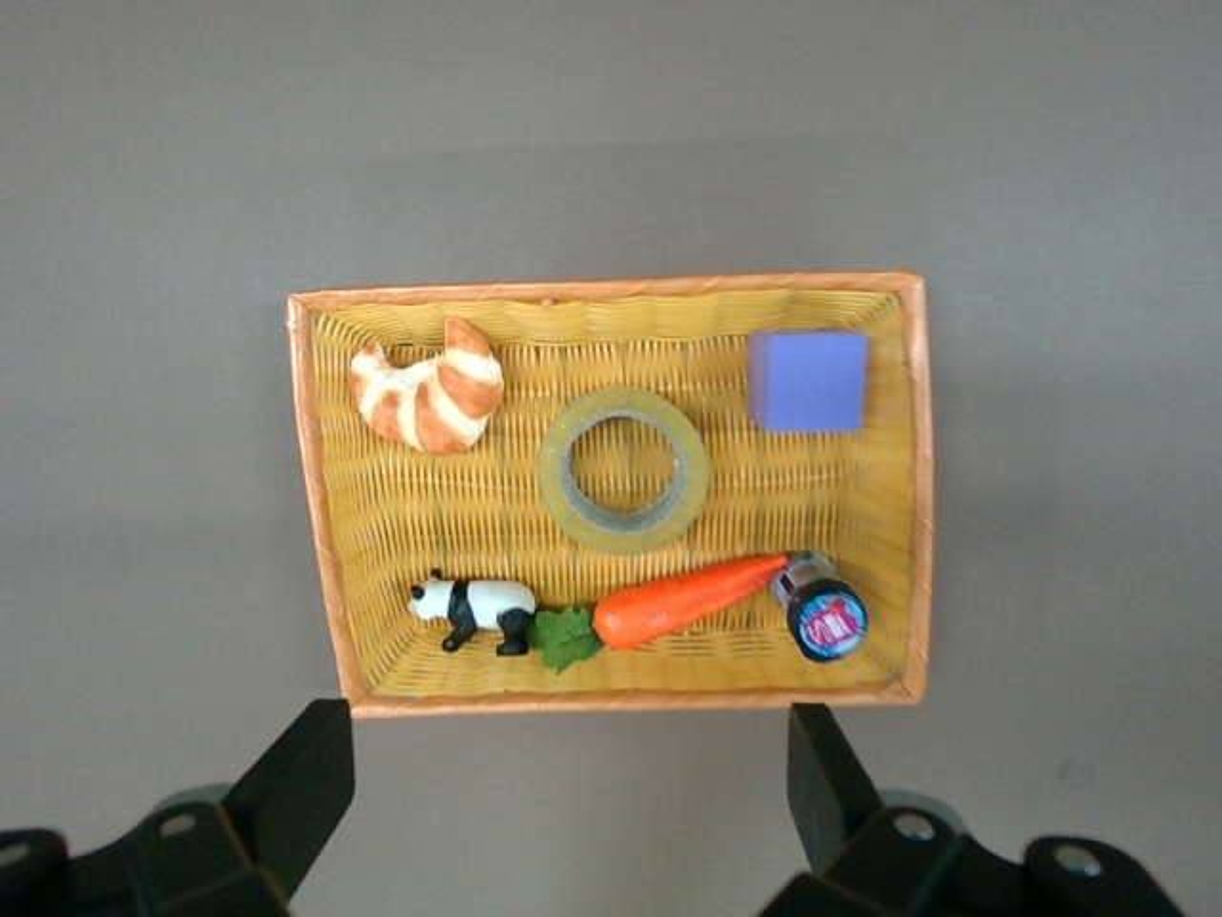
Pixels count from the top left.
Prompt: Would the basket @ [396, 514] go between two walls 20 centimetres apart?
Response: No.

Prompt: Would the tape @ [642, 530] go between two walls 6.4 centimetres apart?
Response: No.

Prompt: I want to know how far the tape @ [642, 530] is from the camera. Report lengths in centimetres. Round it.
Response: 49 centimetres, roughly.

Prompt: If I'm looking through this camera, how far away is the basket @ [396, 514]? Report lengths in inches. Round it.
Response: Maybe 21 inches.

